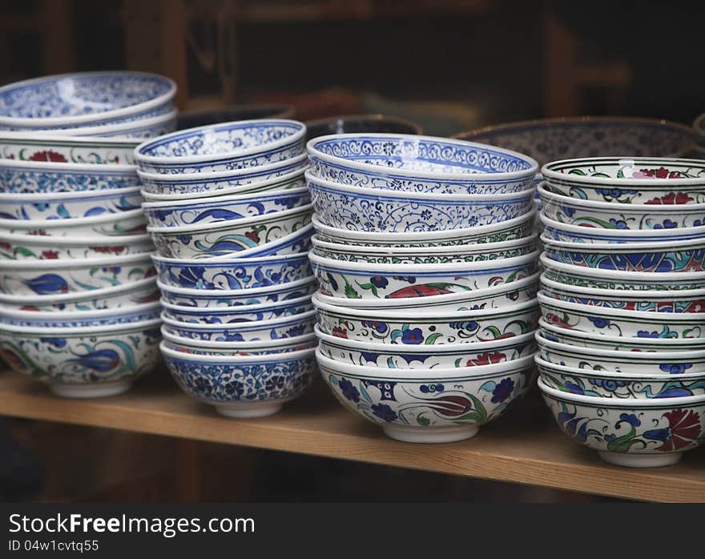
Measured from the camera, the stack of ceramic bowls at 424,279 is 1054 mm away.
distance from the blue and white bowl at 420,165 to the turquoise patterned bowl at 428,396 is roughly 206 mm
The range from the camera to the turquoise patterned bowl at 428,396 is 1070 mm.
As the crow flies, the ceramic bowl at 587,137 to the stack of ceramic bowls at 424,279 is 346 mm.
